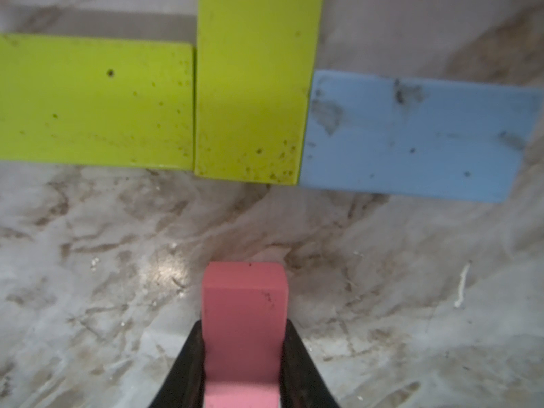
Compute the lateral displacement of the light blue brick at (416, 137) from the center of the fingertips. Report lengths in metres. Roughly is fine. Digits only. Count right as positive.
0.05
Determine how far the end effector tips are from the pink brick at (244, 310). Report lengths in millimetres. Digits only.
28
